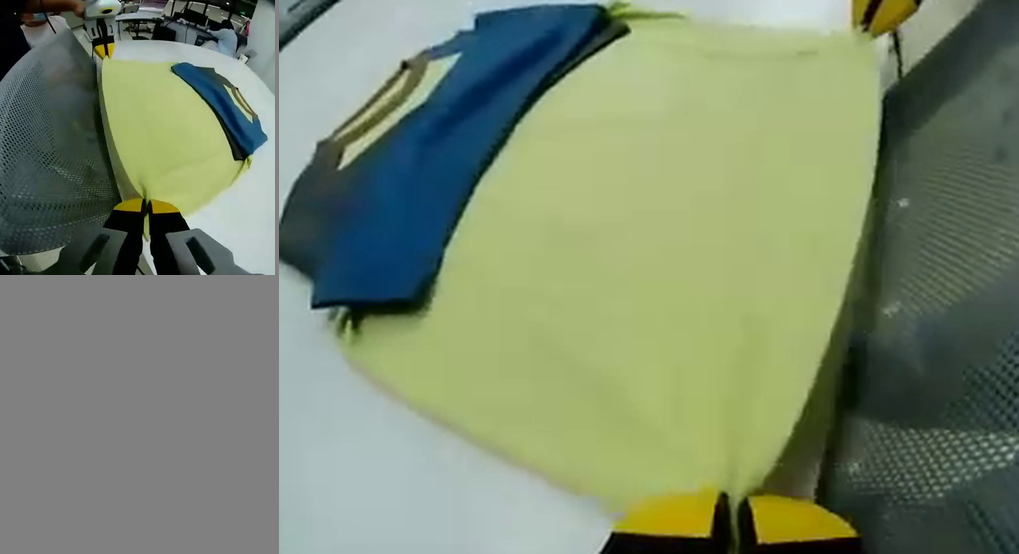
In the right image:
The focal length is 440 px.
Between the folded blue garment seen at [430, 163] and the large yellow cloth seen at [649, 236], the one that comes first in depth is the large yellow cloth.
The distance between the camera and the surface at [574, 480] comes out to 15cm.
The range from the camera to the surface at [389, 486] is 16cm.
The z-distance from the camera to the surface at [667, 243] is 21cm.
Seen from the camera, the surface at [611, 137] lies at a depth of 26cm.
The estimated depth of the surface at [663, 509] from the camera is 9cm.
